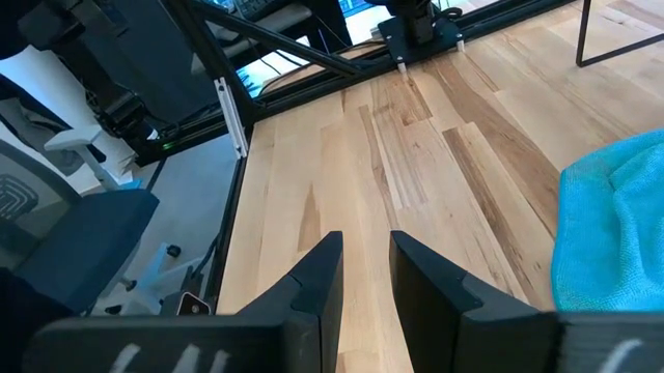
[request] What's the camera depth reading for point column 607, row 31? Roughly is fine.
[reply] I'd say 49 centimeters.
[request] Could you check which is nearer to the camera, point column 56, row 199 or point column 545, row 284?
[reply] I'd say point column 545, row 284.
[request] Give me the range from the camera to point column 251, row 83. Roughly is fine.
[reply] Looks like 85 centimeters.
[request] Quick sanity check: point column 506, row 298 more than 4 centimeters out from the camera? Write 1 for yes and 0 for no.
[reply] 1
